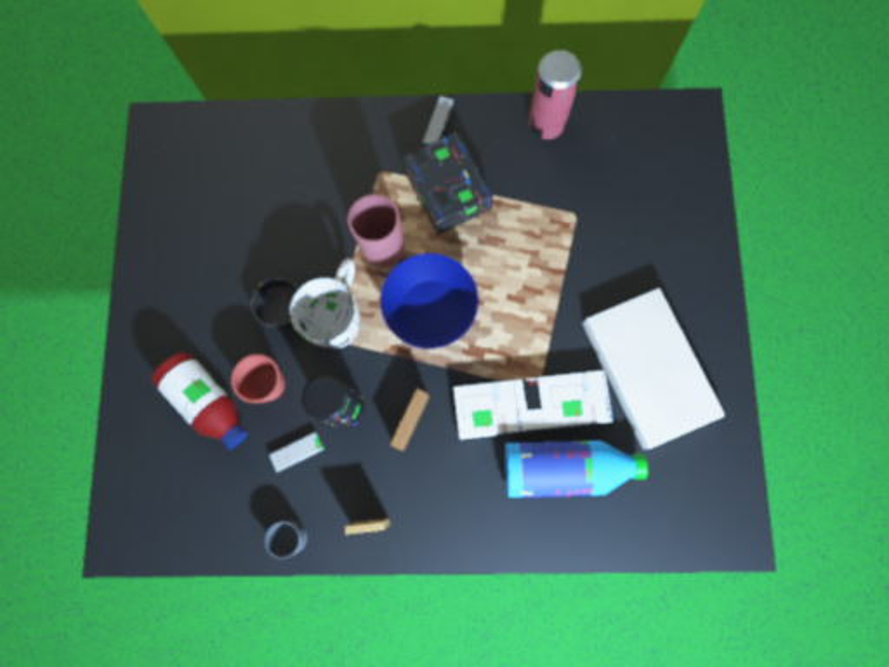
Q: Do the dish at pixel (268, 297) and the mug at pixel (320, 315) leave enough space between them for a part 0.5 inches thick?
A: No
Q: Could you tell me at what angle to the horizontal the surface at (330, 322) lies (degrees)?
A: 0
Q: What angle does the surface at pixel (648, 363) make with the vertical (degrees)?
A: 90
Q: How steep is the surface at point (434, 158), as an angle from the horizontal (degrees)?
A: 0
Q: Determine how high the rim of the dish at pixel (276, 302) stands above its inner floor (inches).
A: 0.9
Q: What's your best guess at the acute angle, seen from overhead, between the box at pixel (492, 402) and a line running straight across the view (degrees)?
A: 6
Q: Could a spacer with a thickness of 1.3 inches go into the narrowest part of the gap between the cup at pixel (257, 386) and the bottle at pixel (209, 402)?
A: No
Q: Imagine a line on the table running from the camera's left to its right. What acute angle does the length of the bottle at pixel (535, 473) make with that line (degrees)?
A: 2
